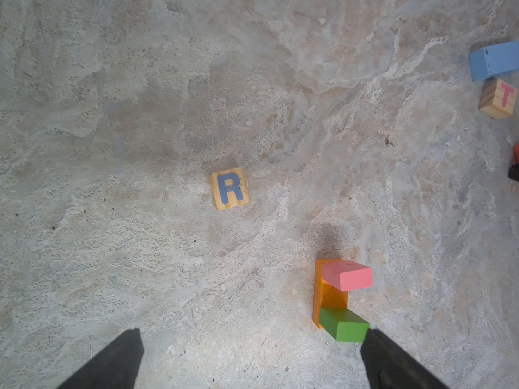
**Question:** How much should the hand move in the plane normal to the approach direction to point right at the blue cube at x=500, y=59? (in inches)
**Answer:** Right by 10.8 inches; up by 4.2 inches.

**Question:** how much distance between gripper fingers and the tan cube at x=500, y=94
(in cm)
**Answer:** About 36.2 centimeters.

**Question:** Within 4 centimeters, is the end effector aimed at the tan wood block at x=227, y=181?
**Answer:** Yep.

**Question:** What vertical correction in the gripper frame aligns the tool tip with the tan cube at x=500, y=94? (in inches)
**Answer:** Up by 2.9 inches.

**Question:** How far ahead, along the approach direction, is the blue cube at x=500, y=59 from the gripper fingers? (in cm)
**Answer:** About 23.5 centimeters.

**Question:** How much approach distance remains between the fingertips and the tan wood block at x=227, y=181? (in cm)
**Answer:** About 12.9 centimeters.

